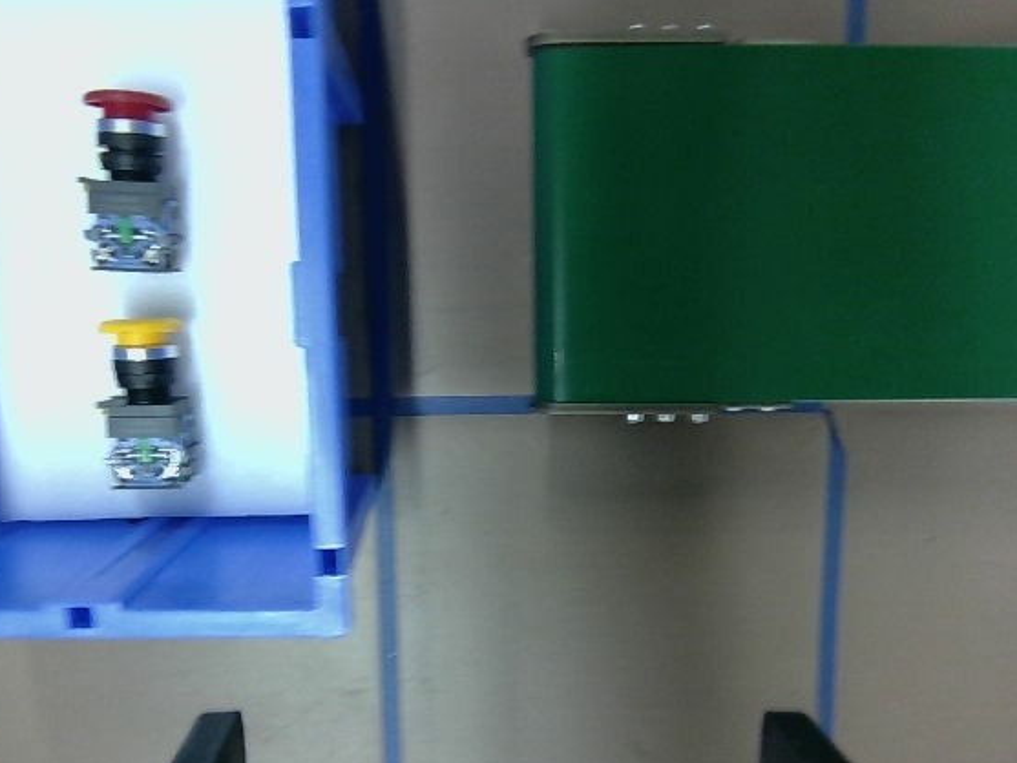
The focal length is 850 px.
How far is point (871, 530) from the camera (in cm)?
45.6
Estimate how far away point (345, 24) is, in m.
0.418
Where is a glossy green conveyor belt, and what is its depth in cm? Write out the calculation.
Location: (778, 221)
Endpoints: (778, 46), (778, 402)
Size in pixels = 402 - 46 = 356 px
True size ≈ 15.1 cm
Distance = focal length × true size / size in pixels = 850 × 15.1 / 356 = 36.1 cm
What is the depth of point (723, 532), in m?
0.457
